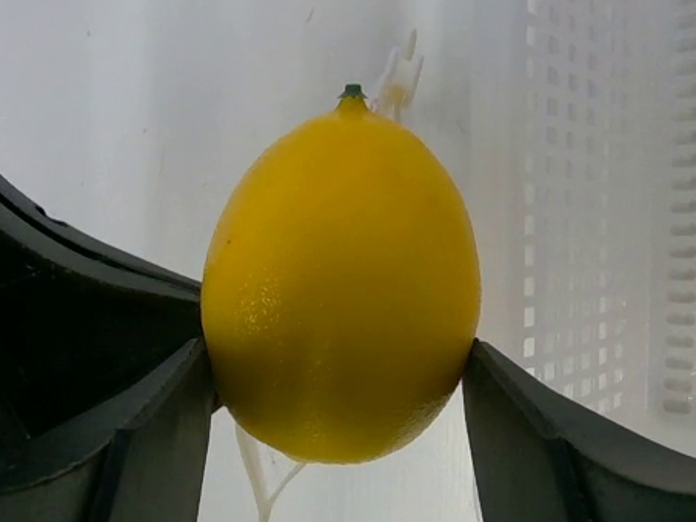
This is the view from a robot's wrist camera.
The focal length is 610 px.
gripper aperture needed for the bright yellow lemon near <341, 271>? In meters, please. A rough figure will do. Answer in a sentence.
The breadth of the bright yellow lemon near <341, 271> is about 0.06 m.
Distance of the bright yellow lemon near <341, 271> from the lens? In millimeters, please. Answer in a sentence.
The z-distance from the camera to the bright yellow lemon near <341, 271> is 120 mm.
